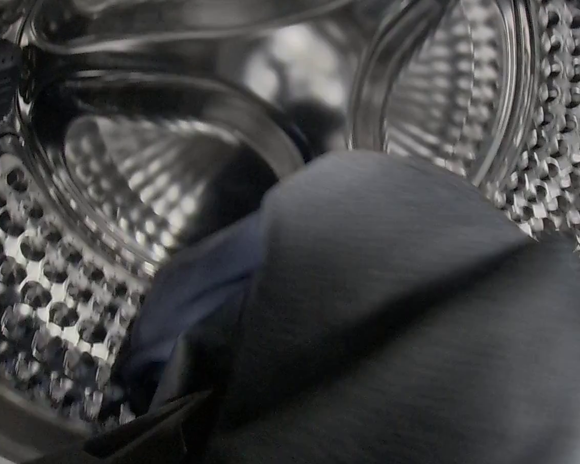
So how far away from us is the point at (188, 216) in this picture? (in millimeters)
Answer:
253
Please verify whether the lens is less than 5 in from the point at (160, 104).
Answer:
No.
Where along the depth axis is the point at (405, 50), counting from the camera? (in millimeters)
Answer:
177
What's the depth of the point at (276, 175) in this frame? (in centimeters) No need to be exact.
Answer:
23
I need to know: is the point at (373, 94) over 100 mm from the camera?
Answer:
Yes.
